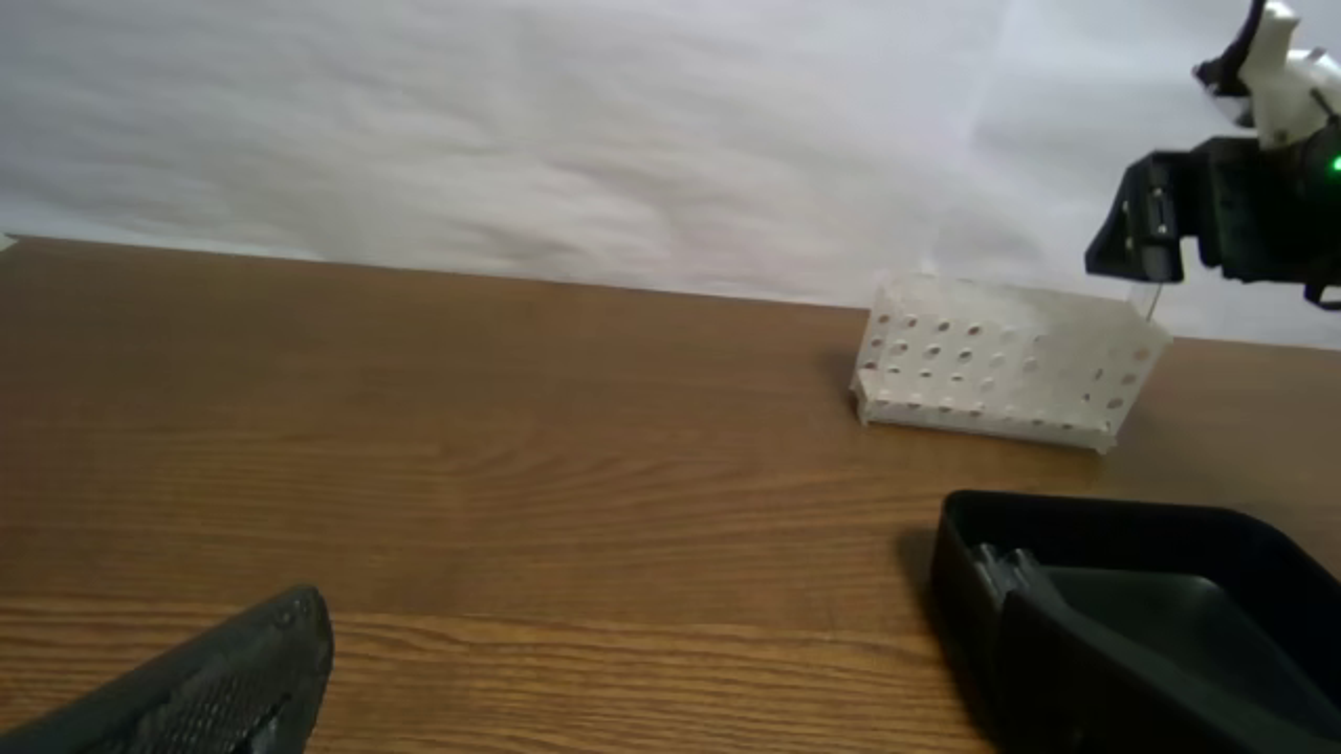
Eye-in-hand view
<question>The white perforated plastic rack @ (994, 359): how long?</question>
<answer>It's about 7.5 in long.</answer>
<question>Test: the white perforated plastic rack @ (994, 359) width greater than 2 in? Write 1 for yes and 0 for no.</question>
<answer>1</answer>
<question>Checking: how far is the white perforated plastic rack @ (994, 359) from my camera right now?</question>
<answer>Roughly 18.3 in.</answer>
